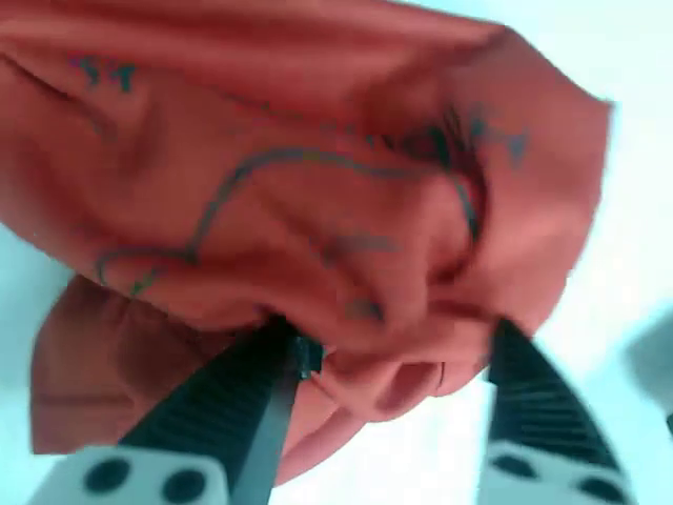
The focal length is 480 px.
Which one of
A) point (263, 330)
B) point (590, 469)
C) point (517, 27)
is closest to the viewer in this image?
point (590, 469)

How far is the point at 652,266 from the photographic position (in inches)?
8.09

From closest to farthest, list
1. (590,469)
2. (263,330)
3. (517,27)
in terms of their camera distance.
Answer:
(590,469), (263,330), (517,27)

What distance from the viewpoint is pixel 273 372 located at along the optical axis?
0.104m

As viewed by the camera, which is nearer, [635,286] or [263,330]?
[263,330]

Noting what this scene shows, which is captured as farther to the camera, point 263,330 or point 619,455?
point 619,455

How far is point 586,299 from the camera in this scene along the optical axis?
0.667 feet

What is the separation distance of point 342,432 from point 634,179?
0.160 m

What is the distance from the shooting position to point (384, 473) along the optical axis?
19.8 centimetres

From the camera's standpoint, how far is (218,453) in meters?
0.081

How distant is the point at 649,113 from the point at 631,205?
40mm

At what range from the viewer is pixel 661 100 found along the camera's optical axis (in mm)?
202

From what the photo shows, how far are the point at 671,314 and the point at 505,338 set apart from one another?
0.142 meters

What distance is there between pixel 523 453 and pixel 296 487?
14.2 cm

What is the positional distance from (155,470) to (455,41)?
0.477 ft

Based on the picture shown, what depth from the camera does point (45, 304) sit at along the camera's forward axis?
0.594 feet

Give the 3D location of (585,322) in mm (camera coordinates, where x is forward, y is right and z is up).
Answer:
(204, 108, -33)

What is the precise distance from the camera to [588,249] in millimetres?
202

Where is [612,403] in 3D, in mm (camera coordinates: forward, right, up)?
(208, 122, -68)

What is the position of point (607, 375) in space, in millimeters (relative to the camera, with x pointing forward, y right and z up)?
(207, 119, -56)

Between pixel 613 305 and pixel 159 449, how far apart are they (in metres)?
0.195

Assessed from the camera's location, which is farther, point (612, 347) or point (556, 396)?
point (612, 347)

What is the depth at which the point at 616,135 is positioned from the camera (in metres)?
0.200
